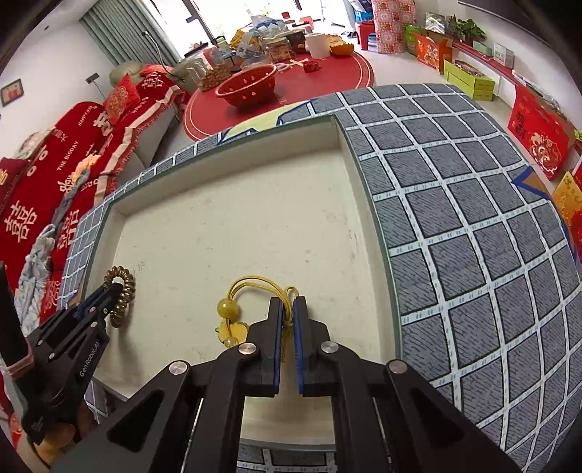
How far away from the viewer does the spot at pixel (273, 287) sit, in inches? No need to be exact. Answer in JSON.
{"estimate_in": 6}
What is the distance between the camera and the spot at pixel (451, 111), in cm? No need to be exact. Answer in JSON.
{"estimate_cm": 16}
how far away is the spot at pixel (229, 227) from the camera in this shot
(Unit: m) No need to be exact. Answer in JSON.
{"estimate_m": 0.18}
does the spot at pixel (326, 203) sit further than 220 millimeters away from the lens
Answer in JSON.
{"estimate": false}
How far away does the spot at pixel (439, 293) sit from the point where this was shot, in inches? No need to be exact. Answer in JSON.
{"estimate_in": 4}
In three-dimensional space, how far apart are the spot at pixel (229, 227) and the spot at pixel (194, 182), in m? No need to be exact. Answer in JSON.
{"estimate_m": 0.08}
